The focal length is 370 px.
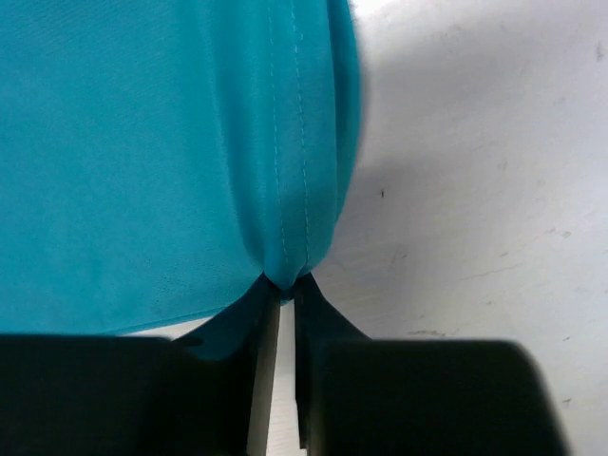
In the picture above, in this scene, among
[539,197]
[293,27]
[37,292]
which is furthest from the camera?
[37,292]

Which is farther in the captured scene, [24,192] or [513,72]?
[24,192]

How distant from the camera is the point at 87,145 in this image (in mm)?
130

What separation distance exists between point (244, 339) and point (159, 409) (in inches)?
1.55

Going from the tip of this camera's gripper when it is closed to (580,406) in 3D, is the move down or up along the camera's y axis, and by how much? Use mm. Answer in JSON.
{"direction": "down", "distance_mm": 62}

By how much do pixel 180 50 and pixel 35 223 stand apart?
0.090m

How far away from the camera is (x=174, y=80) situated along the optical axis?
119mm

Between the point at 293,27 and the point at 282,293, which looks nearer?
the point at 293,27

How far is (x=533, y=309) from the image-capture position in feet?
0.486

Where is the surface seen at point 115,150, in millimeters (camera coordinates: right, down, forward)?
(-66, -29, 130)

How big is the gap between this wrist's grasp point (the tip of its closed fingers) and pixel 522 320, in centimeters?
9.7

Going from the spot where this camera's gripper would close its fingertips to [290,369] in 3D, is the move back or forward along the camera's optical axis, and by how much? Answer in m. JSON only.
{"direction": "forward", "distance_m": 0.022}

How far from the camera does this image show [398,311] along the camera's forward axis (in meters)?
0.153

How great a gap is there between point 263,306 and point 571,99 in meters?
0.113

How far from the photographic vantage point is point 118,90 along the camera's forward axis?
12.1 centimetres

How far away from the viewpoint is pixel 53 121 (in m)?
0.127

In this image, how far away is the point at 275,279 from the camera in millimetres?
137

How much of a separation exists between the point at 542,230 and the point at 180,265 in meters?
0.137

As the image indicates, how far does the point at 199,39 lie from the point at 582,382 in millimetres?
205

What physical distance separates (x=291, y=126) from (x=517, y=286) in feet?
0.348

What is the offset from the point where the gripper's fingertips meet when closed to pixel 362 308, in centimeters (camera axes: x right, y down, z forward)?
(3.0, 1.4, 0.4)

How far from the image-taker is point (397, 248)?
0.462ft

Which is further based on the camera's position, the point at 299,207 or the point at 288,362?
the point at 288,362

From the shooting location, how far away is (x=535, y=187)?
12.7cm

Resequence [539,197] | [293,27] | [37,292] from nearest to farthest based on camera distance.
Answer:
[293,27] < [539,197] < [37,292]

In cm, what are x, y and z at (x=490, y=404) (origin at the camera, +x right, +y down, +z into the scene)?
(1.5, 1.4, 3.0)

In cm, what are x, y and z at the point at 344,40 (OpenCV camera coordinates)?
(1.2, -5.7, 11.0)
